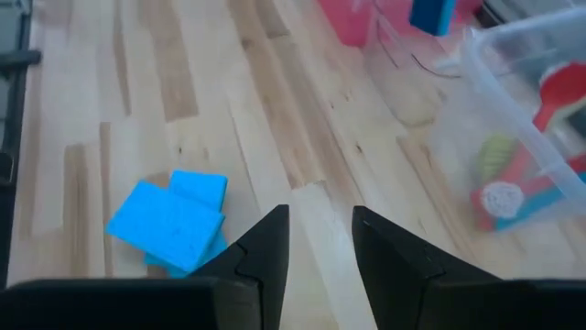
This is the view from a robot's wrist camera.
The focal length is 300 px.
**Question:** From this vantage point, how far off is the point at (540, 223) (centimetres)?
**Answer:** About 35.0 cm

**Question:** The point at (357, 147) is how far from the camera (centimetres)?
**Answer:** About 40.1 cm

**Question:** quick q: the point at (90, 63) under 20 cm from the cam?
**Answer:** No

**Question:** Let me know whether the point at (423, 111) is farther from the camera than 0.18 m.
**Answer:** Yes

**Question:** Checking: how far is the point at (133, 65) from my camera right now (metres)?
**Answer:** About 0.468 m

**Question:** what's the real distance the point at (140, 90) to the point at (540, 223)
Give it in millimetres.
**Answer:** About 564 mm

